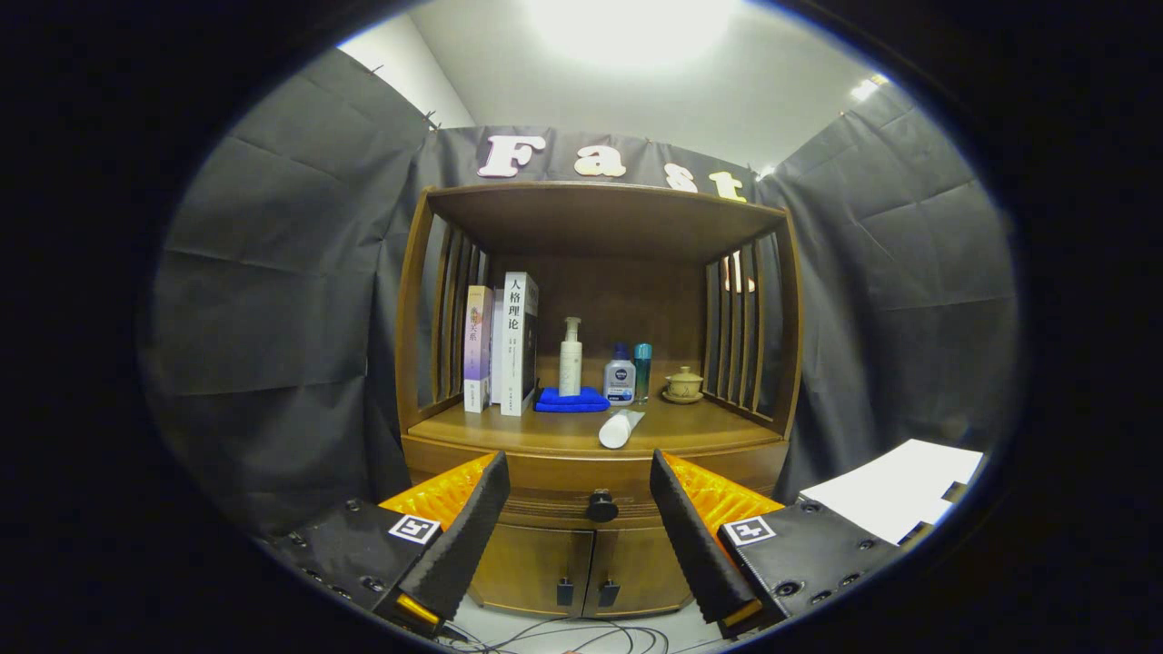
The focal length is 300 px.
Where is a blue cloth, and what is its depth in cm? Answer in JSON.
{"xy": [587, 402], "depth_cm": 51.9}
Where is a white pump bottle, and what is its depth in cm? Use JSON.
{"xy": [571, 348], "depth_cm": 57.6}
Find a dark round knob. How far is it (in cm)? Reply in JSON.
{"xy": [603, 510], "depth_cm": 29.1}
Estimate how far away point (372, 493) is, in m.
0.556
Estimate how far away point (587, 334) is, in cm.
68.9
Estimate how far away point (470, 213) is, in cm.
42.2
